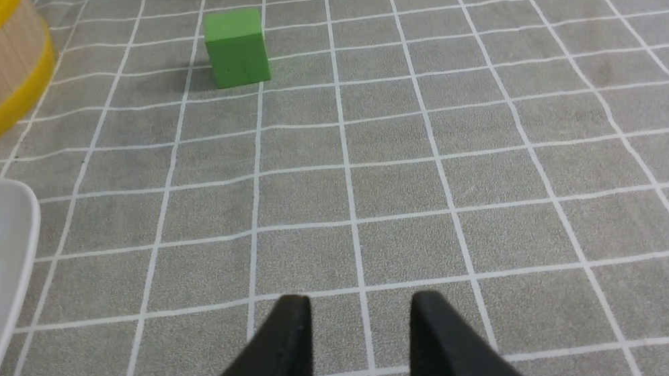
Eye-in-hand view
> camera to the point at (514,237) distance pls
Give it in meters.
Estimated at 0.286 m.
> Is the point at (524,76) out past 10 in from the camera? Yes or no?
Yes.
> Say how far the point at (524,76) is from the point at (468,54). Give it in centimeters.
Best guess: 4.2 cm.
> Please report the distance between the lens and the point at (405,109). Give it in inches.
It's 14.4 in away.
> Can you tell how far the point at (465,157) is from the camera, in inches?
Around 13.0 in.
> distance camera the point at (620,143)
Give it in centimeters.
Somewhere near 32.5 cm.
